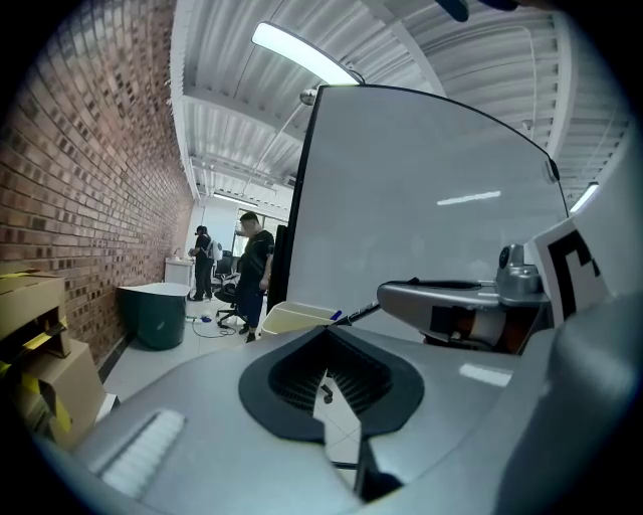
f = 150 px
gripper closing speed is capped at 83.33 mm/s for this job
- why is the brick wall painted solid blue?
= it isn't blue, the bricks are a mix of reddish and brown tones.
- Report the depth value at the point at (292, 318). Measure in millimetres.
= 261
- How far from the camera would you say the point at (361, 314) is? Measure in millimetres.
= 157
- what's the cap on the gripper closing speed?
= it's capped at 83.33 mm/s.
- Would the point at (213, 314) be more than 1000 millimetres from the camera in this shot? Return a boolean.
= True
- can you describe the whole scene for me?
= it's a fisheye view of an indoor workspace with a brick wall on the left, a big whiteboard-like panel in the middle and a white corrugated ceiling. two people in dark clothes are standing in the background near some office chairs. grey and black parts of the device holding the camera fill the foreground, and there are cardboard boxes at the left edge.
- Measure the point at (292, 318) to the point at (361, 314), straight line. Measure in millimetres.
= 151
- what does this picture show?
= a wide fisheye shot of a room with a brick wall, a large white board and two people standing in the back, seen past grey equipment up close.
